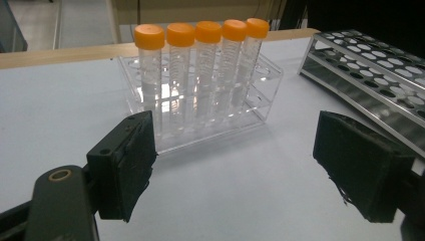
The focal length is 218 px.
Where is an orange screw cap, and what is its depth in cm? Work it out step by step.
Position in the image: (148, 35)
Endpoints: (134, 36), (163, 36)
Size in pixels = 163 - 134 = 29 px
True size ≈ 1.9 cm
Depth = focal length · true size / size in pixels = 218 · 1.9 / 29 = 14.3 cm
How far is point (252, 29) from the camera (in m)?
0.185
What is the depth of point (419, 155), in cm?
26.0
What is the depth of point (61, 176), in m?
0.062
